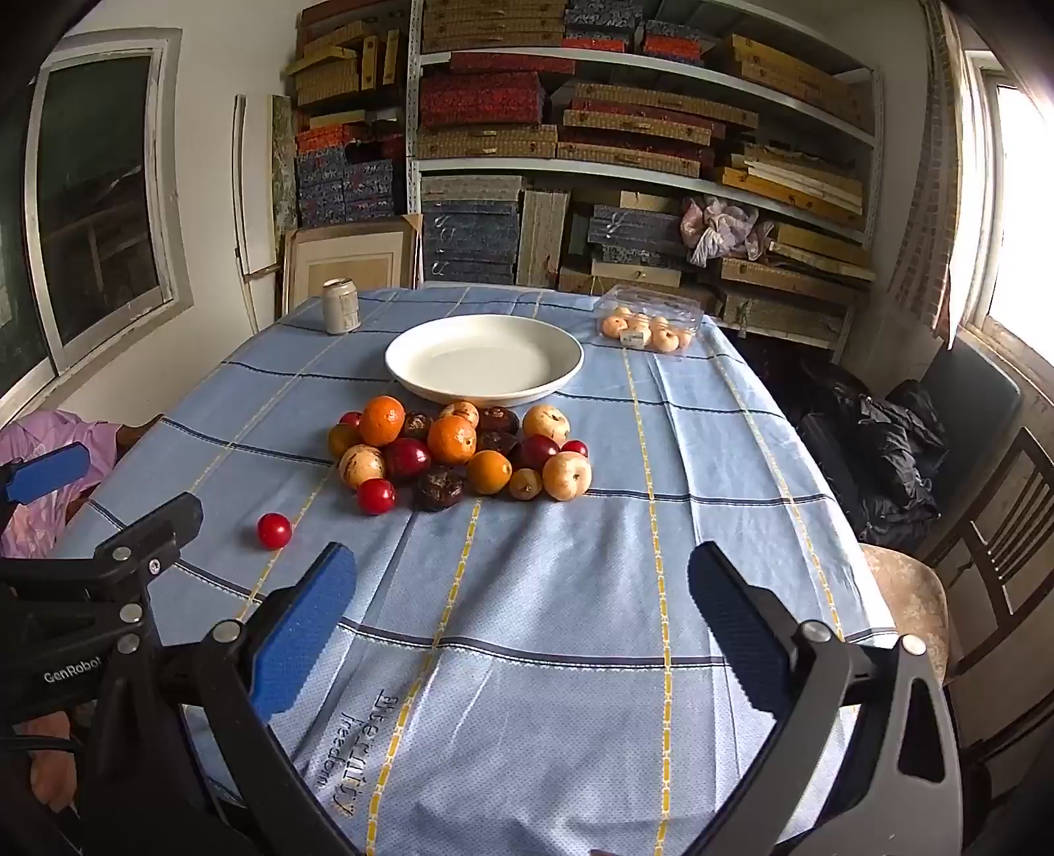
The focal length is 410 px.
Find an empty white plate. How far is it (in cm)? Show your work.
Location: (485, 359)
Endpoints: (385, 360), (584, 360)
Size in the image = 584 - 385 = 199 px
True size ~ 25.5 cm
Depth = focal length * true size / size in the image = 410 * 25.5 / 199 = 52.5 cm
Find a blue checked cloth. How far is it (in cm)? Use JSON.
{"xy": [692, 461], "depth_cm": 40.2}
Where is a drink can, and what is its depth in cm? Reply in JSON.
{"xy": [341, 305], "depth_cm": 61.3}
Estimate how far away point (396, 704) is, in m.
0.198
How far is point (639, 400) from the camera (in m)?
0.496
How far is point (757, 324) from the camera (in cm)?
134.3
